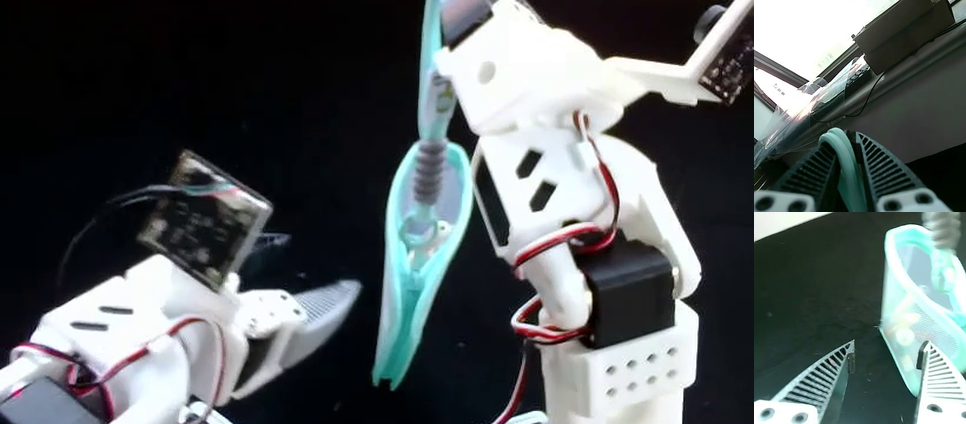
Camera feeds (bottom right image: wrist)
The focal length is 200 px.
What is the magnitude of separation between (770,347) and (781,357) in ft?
0.084

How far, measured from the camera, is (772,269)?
381mm

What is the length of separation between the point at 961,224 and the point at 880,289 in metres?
0.254

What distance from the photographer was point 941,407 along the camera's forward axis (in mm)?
75

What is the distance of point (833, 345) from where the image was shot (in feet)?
1.078

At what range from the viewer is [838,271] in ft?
1.248

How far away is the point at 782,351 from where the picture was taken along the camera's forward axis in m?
0.325

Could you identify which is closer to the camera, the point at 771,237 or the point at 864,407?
the point at 864,407

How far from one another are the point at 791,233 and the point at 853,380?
12.24 inches

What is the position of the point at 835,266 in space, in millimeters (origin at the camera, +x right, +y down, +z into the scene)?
(-47, -99, 385)

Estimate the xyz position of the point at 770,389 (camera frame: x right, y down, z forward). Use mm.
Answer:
(-131, 105, 304)

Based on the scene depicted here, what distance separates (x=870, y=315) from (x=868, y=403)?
13.9 cm

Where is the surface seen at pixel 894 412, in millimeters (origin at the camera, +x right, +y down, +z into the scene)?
(50, 139, 295)

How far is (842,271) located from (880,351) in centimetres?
16.6

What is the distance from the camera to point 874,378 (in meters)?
0.311

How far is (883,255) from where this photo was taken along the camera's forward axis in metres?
0.398

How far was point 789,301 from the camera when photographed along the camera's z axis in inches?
14.10

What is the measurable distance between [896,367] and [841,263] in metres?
0.217

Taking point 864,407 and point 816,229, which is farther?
point 816,229

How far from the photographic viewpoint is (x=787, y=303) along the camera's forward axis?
1.169ft
